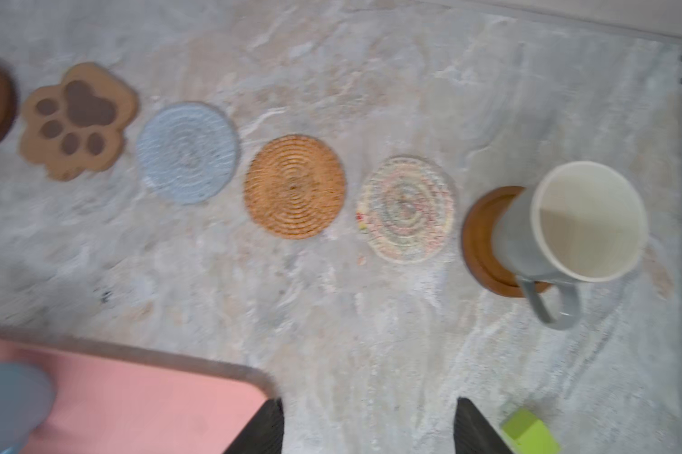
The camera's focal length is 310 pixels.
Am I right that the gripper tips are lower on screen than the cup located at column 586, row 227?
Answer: Yes.
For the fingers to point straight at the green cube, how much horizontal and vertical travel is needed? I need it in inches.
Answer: Right 5.9 inches / down 7.2 inches.
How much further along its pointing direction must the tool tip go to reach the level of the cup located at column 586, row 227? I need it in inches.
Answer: About 6.6 inches.
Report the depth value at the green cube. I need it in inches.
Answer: About 10.5 inches.
